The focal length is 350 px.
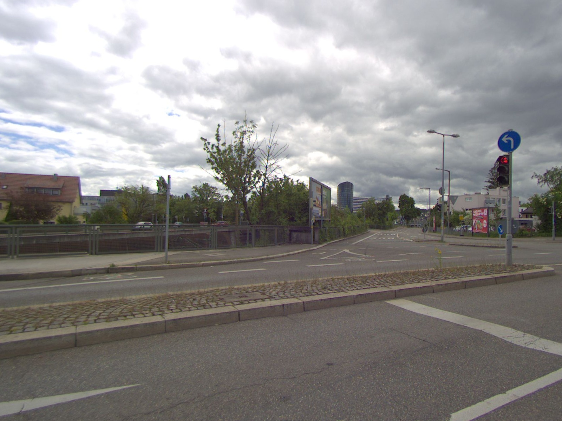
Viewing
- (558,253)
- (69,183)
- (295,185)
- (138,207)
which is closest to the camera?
(558,253)

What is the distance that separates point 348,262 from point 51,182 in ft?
233

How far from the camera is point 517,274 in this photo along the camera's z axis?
8454 millimetres

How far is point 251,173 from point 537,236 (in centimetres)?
2738

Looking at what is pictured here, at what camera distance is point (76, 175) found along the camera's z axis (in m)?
69.7

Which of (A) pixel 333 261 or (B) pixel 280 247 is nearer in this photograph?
(A) pixel 333 261

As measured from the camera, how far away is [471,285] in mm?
7443

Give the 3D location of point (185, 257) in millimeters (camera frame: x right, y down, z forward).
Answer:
(-3329, 1586, 12158)

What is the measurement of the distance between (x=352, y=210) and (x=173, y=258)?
42.1 metres

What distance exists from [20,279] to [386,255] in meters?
11.8

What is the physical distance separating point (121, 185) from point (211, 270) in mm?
74186

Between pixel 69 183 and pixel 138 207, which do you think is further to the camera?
pixel 138 207

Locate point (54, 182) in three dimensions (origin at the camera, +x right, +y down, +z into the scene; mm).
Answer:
(-42524, -4993, 66373)

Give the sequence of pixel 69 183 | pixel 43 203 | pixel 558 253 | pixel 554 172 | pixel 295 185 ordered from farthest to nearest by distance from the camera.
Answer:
pixel 69 183 > pixel 43 203 > pixel 554 172 > pixel 295 185 > pixel 558 253

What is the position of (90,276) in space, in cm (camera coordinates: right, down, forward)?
(-494, 166, 911)

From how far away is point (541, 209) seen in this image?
110 ft

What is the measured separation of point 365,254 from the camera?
14.3 meters

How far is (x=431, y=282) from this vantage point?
701 centimetres

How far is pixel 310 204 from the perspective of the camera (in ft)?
74.1

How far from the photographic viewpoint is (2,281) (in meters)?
8.59

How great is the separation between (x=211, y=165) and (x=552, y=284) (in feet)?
48.4

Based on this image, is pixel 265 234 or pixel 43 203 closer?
pixel 265 234

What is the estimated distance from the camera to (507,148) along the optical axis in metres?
9.63
